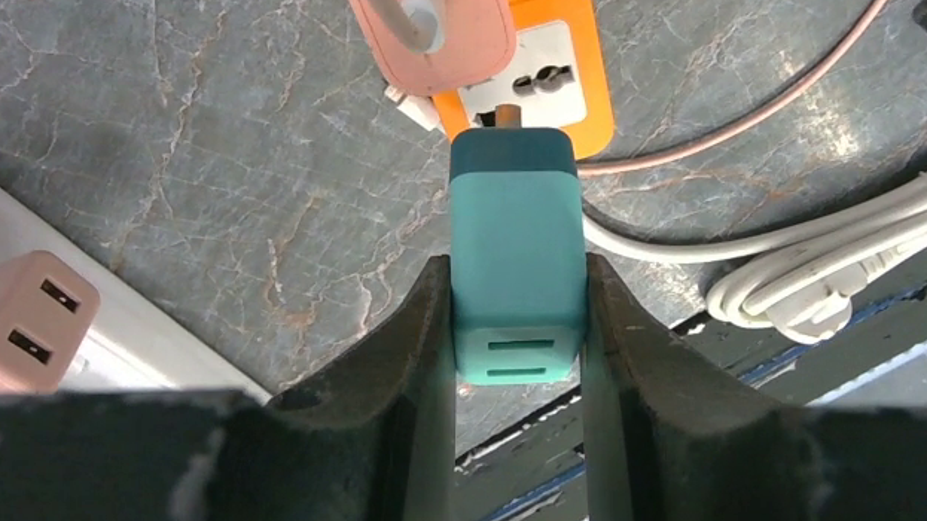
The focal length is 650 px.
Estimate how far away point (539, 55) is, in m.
0.175
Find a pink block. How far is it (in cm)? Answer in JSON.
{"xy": [11, 322], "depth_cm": 16.3}
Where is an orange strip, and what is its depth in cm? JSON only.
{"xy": [546, 88], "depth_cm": 18.3}
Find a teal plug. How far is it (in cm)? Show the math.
Location: (518, 224)
Opposite edges: (451, 251), (585, 247)
Size in the image = √((585 - 451)² + (251 - 247)²) = 134 px
Real size ≈ 2.6 cm
Distance = focal length · real size / size in the image = 650 · 2.6 / 134 = 12.6 cm
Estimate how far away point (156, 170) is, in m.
0.213
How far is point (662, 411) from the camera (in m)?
0.060
